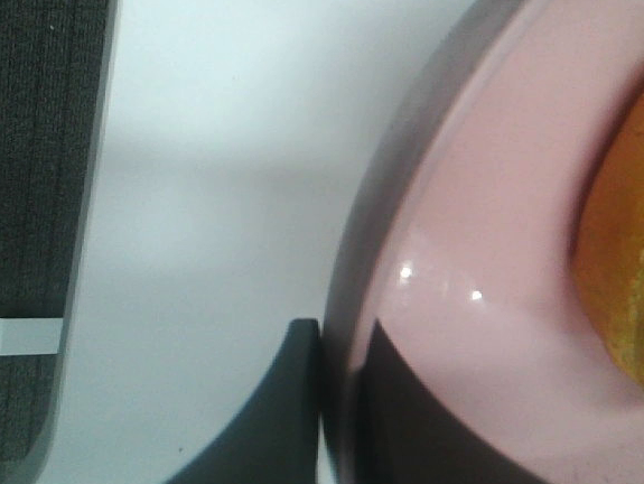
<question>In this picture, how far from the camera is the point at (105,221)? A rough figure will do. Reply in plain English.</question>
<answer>Around 172 millimetres.</answer>
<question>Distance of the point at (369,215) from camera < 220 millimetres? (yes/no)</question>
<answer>Yes.</answer>
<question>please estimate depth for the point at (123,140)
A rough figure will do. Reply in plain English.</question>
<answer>It's about 166 millimetres away.</answer>
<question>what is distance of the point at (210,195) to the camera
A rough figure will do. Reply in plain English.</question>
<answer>Depth: 184 millimetres.</answer>
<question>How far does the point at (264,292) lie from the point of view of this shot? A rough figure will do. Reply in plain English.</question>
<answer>Depth: 206 millimetres.</answer>
